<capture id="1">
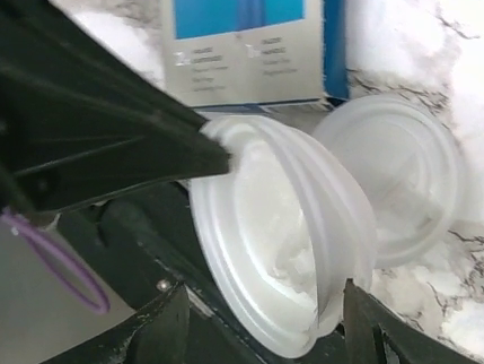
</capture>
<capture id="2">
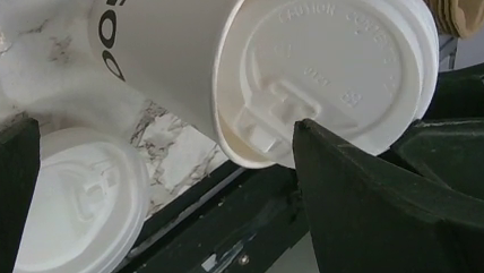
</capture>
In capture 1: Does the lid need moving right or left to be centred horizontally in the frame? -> left
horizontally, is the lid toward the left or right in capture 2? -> left
